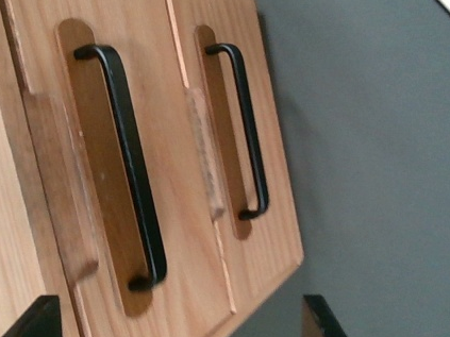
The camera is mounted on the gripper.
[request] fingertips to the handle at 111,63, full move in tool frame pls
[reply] Left: 4.7 cm, then up: 10.1 cm, then forward: 10.9 cm
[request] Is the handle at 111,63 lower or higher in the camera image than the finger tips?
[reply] Higher
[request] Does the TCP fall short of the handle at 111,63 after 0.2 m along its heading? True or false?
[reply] False
